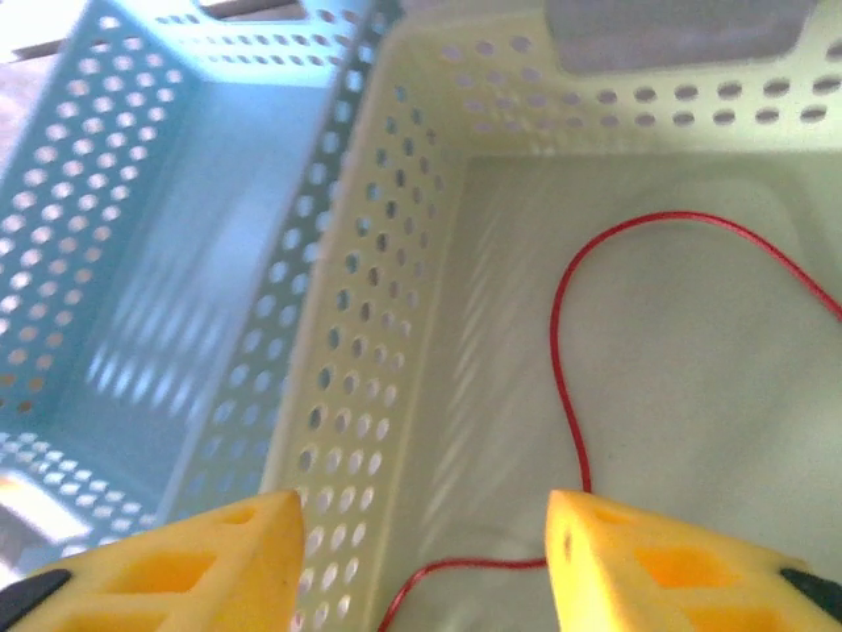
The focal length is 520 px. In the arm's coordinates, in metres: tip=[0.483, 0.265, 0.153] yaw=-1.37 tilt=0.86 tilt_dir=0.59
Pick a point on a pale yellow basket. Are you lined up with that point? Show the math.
Pale yellow basket: pixel (422, 440)
Where the gripper would land if lowered straight down: (553, 504)
Error right in the image ≈ -0.058 m
Error up in the image ≈ 0.028 m
Image right, in the arm's axes = (cos(yaw), sin(yaw)) = (cos(-1.37), sin(-1.37)) = (0.199, -0.980)
Image up, in the arm's axes = (-sin(yaw), cos(yaw)) = (0.980, 0.199)
Move = error right × image right + error up × image up = -0.058 × (0.199, -0.980) + 0.028 × (0.980, 0.199) = (0.016, 0.062) m
Target = tip + move = (0.483, 0.265) + (0.016, 0.062) = (0.499, 0.327) m
Distance to move = √(0.016² + 0.062²) = 0.064 m
Lined up (within 0.02 m)? 0.064 ≥ 0.02, so no
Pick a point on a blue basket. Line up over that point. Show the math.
Blue basket: pixel (167, 187)
Where the gripper would land if lowered straight down: (553, 504)
Error right in the image ≈ -0.241 m
Error up in the image ≈ 0.204 m
Image right, in the arm's axes = (cos(yaw), sin(yaw)) = (cos(-1.37), sin(-1.37)) = (0.199, -0.980)
Image up, in the arm's axes = (-sin(yaw), cos(yaw)) = (0.980, 0.199)
Move = error right × image right + error up × image up = -0.241 × (0.199, -0.980) + 0.204 × (0.980, 0.199) = (0.152, 0.277) m
Target = tip + move = (0.483, 0.265) + (0.152, 0.277) = (0.635, 0.542) m
Distance to move = √(0.152² + 0.277²) = 0.316 m
Lined up already (within 0.02 m)? 0.316 ≥ 0.02, so no
